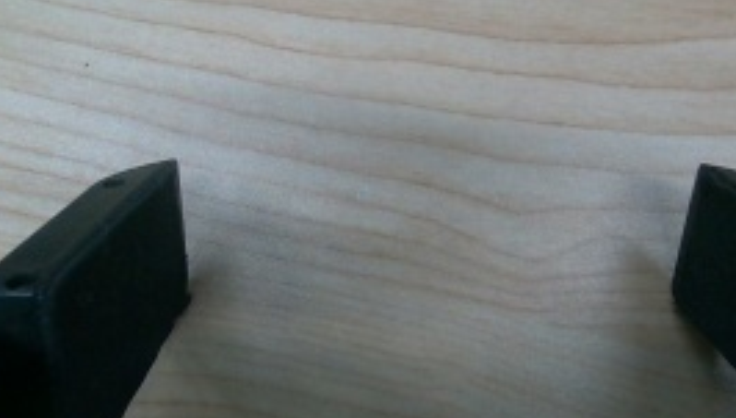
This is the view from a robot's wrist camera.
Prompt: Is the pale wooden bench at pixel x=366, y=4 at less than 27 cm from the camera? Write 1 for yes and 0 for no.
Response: 1

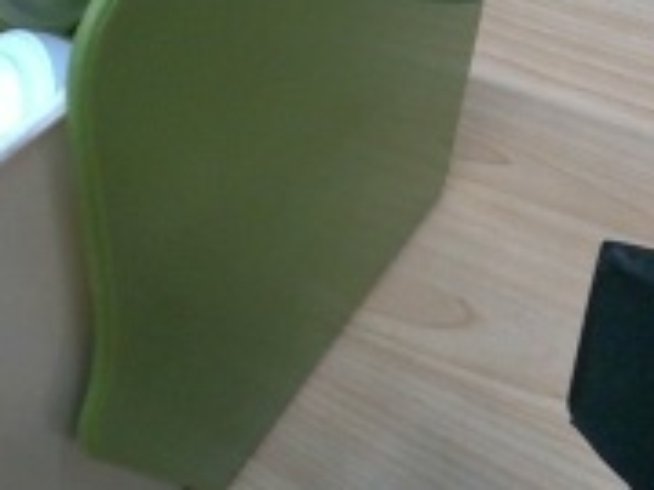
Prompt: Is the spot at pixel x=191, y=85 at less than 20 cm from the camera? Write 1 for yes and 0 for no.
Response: 1

